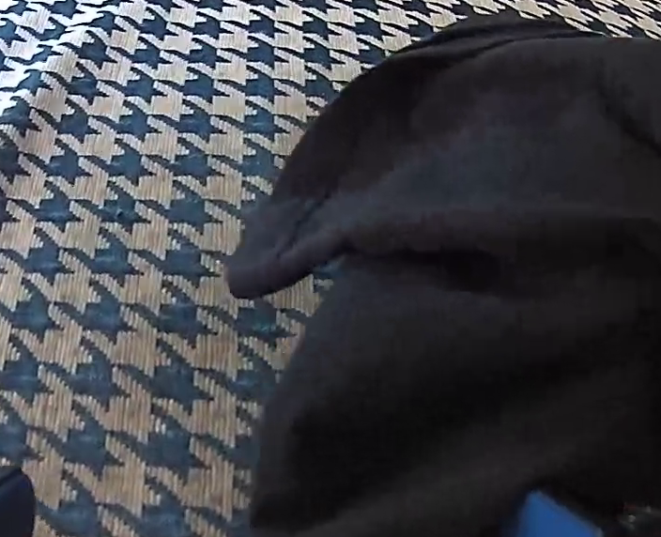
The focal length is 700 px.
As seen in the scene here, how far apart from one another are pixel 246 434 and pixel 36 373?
5.7cm

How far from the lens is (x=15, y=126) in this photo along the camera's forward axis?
21.9cm

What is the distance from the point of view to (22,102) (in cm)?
22.7

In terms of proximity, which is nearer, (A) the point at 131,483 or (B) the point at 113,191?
(A) the point at 131,483

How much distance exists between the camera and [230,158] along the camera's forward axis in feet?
0.724

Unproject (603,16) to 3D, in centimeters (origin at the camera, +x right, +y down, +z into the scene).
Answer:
(13.6, -12.4, 31.1)

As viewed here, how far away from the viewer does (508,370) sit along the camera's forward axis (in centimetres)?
13.1

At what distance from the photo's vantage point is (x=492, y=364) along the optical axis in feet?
0.430

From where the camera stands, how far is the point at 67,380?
0.547 ft

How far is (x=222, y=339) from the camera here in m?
0.180

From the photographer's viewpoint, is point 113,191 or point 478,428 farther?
point 113,191

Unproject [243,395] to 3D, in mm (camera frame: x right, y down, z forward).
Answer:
(-21, 31, 171)

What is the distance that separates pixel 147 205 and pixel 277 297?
0.051 meters

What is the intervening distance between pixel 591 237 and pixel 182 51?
0.177 metres

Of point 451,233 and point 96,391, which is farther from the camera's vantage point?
point 96,391

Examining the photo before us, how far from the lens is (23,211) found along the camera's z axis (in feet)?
0.648

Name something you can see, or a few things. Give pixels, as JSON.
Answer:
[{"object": "black cloth", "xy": [603, 263]}]

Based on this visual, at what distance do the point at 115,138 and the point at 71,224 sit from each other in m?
0.039
